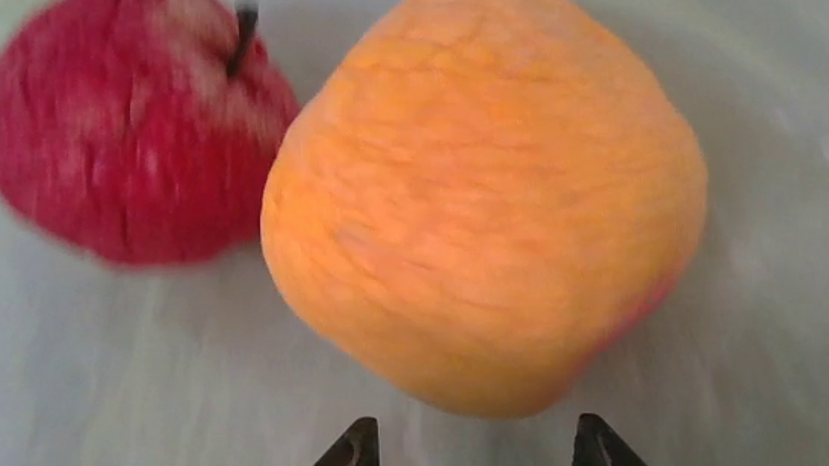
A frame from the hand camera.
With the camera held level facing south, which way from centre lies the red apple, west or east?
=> east
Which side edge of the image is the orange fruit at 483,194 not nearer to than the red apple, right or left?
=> left
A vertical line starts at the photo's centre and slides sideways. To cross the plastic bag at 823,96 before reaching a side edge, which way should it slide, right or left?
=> right
